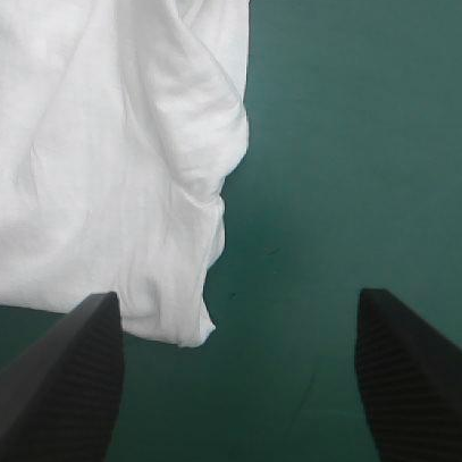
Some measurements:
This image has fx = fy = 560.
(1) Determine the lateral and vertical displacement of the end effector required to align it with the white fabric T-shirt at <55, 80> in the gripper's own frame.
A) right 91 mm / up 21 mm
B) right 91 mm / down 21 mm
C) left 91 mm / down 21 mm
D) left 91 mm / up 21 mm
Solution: D)
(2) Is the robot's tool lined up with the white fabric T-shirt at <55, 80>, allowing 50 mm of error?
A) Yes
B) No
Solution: B)
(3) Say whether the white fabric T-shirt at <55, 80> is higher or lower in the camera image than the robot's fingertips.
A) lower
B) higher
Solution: B)
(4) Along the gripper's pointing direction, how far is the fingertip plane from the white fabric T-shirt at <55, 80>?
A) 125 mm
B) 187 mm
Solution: B)
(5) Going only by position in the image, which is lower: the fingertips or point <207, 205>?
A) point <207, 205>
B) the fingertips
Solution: B)
